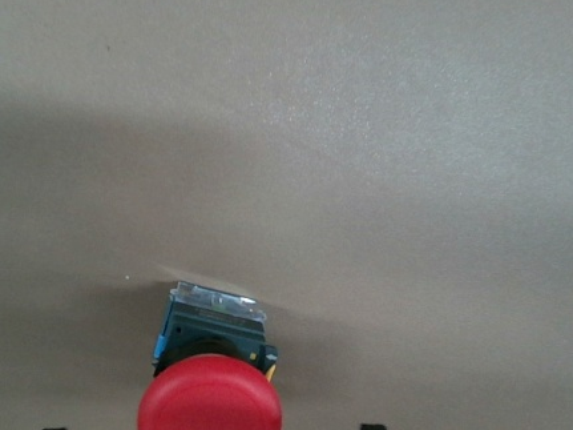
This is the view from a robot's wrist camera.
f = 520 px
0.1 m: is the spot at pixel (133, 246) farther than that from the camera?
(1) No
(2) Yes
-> 2
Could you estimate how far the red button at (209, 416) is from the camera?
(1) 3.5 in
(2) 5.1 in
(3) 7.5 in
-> 2
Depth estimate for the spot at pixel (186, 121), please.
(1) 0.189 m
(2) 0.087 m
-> 1
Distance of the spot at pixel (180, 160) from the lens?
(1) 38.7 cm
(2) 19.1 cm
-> 2
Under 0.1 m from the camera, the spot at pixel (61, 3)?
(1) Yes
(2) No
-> 2
